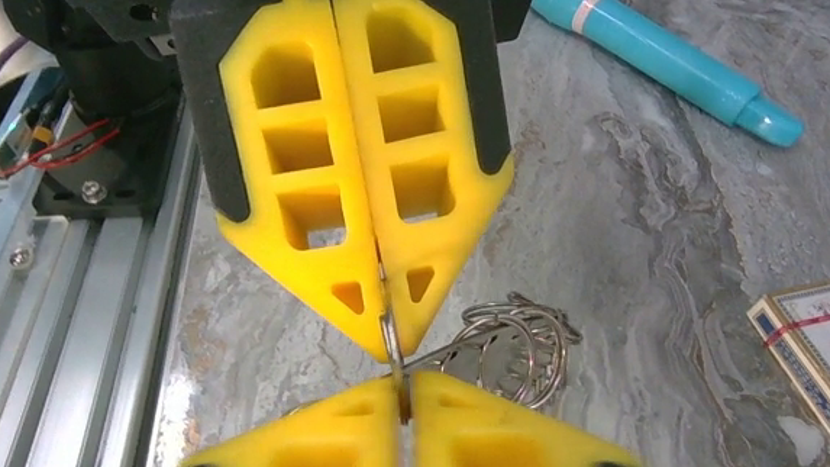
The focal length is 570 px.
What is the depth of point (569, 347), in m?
0.282
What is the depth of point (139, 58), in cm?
33.8
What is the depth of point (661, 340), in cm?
28.7
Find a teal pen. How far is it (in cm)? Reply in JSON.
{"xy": [569, 0], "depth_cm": 44.0}
